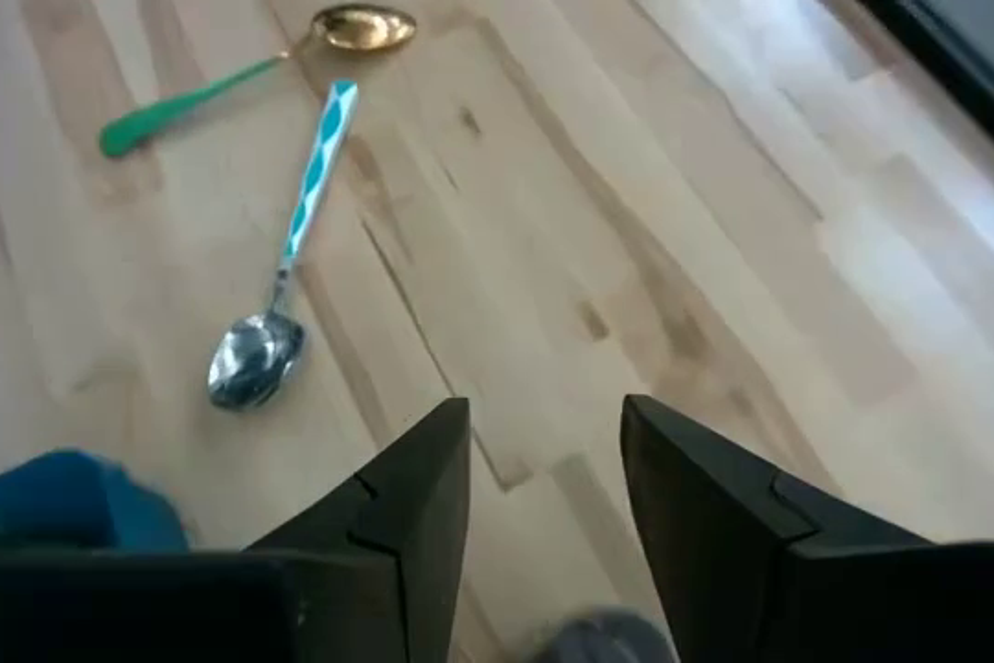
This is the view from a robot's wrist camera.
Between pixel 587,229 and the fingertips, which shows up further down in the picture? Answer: The fingertips
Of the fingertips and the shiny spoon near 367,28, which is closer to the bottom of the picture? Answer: The fingertips
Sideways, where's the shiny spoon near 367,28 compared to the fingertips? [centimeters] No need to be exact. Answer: Left 9 centimeters
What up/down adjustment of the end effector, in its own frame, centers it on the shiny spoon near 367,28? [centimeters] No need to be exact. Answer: Up 10 centimeters
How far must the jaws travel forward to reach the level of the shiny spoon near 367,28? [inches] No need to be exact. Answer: 12 inches
